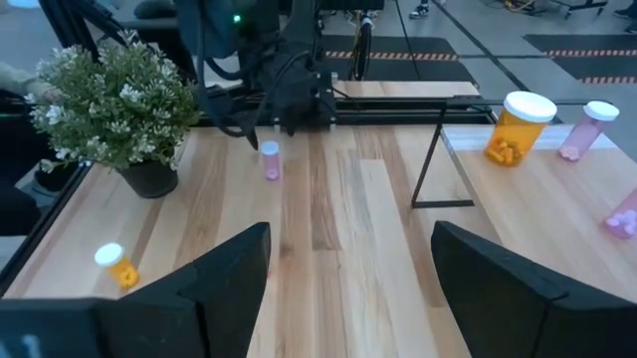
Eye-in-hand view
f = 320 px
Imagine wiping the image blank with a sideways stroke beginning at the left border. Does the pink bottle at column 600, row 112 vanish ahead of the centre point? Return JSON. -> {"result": "no"}
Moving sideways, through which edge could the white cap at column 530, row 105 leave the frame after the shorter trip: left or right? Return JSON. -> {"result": "right"}
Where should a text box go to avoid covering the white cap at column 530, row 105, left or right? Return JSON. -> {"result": "left"}
